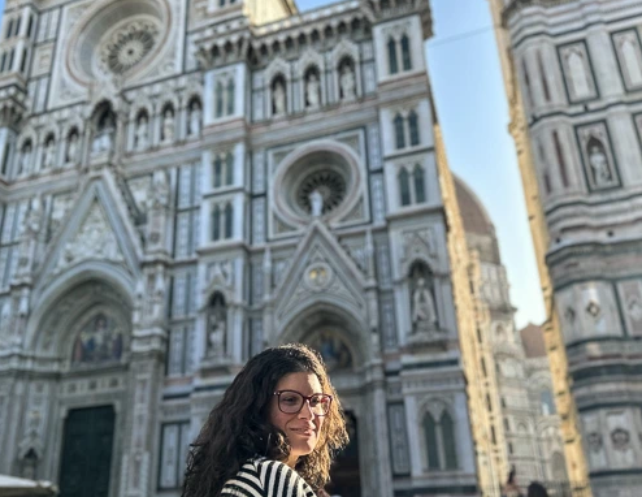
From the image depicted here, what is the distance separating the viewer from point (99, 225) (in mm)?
22331

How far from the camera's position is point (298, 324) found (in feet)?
60.7

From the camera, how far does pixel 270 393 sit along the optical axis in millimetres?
2091

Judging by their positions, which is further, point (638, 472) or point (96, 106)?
point (96, 106)

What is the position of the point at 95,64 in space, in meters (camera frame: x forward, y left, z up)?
(27.01, 10.00, 8.17)

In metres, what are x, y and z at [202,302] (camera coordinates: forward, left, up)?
(19.14, 3.79, -1.73)

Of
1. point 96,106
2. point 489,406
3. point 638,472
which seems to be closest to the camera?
point 638,472

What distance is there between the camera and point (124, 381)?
20.1 m

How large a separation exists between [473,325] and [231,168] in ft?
63.0

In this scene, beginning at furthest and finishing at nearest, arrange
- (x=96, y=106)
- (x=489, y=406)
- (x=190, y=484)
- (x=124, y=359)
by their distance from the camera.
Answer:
(x=489, y=406) → (x=96, y=106) → (x=124, y=359) → (x=190, y=484)

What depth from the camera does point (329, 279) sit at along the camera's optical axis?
18.5 metres

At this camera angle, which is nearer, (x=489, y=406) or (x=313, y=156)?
(x=313, y=156)

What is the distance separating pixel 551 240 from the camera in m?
16.5

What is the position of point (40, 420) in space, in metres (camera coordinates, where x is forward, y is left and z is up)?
(20.39, 9.44, -5.82)

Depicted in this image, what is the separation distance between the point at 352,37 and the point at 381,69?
99.5 inches

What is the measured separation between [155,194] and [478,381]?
1835cm

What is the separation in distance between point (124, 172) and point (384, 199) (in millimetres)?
10572

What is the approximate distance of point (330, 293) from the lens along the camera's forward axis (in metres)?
18.3

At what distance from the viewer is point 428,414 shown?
15.7 metres

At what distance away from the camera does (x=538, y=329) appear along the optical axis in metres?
61.6

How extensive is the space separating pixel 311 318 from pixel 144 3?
56.7 ft

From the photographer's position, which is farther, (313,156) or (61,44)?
(61,44)

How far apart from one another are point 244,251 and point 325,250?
2787 millimetres
